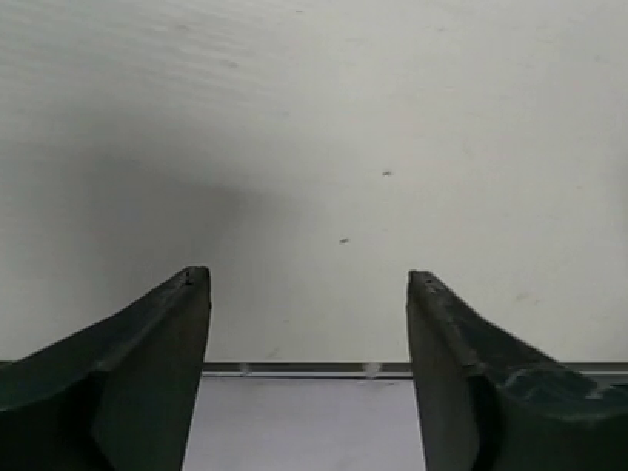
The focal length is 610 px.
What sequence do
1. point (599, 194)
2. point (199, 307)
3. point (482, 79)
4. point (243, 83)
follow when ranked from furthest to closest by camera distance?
point (599, 194), point (482, 79), point (243, 83), point (199, 307)

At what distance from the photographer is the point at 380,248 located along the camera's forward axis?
0.27 m

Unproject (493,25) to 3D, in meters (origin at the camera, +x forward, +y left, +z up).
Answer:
(0.225, -0.068, 0.080)

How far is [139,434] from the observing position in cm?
10.0

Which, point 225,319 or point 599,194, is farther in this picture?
point 599,194

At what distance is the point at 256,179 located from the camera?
9.08 inches

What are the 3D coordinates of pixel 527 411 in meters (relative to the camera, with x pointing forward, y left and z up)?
(0.062, -0.022, -0.018)

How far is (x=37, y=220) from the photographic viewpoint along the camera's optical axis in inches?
8.46

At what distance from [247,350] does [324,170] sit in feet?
0.30

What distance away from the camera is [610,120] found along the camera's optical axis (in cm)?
26.5

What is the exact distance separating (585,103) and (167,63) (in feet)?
0.58

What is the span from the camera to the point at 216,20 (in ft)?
0.64

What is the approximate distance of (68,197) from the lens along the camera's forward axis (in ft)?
0.70

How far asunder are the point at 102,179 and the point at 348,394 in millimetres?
163

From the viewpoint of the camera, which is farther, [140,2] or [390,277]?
[390,277]

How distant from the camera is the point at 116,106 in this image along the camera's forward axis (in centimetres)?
20.2

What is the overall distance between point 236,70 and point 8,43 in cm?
7.1

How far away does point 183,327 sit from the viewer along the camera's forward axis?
128 mm

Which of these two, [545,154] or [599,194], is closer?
[545,154]

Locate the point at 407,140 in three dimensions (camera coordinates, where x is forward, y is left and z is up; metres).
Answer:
(0.241, -0.037, 0.038)

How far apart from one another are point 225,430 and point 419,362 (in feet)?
0.61

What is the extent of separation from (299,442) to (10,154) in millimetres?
197

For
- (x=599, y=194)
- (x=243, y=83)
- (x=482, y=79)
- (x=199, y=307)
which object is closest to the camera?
(x=199, y=307)
